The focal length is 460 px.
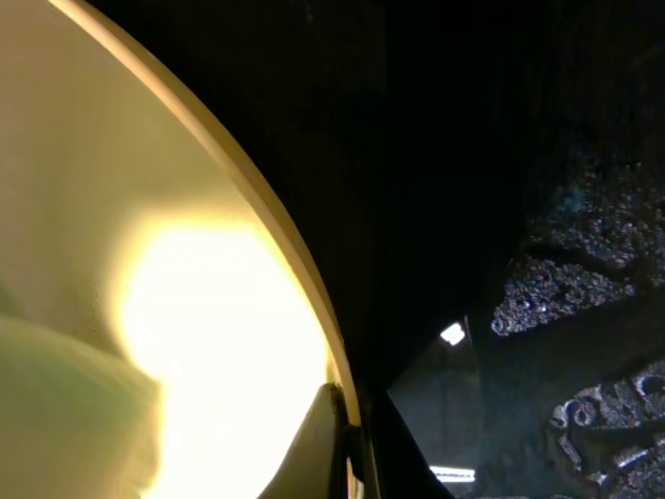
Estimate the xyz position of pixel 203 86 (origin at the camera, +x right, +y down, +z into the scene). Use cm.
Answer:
(-2.1, -2.7, 7.6)

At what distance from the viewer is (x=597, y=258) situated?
76 millimetres

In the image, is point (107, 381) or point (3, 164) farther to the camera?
point (107, 381)

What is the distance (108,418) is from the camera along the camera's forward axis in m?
0.123

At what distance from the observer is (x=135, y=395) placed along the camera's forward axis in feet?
0.381

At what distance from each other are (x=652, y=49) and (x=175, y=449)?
13.1 centimetres

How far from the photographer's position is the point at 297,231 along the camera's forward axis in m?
0.082

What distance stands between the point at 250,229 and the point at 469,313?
1.72 inches

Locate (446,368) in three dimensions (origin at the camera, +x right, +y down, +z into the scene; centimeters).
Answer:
(2.3, 2.4, 9.3)

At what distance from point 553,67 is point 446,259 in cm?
3.5

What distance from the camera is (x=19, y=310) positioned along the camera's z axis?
111mm

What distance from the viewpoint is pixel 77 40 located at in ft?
0.253

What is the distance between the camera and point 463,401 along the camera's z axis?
0.097 m

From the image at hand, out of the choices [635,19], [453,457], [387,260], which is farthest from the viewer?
[453,457]

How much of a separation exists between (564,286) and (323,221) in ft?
0.144

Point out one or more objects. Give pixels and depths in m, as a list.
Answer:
- dark tray [600,209]: 0.073 m
- plate [101,209]: 0.093 m

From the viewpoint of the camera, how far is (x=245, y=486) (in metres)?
0.120

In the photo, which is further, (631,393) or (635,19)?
(631,393)
